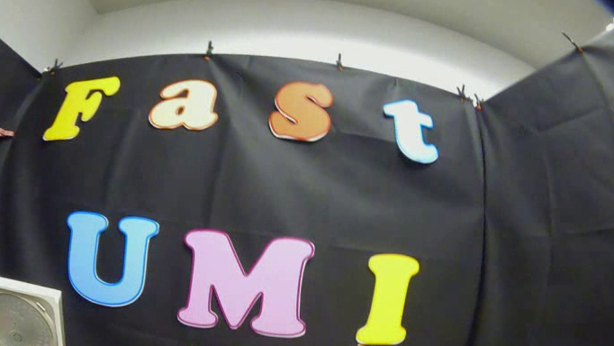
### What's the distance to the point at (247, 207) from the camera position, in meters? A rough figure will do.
0.79

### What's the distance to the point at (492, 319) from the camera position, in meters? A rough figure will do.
0.66

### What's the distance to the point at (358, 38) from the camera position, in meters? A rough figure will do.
1.28

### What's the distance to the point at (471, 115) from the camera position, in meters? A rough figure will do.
1.07

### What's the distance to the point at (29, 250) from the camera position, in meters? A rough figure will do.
0.65

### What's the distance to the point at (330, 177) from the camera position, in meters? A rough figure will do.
0.87

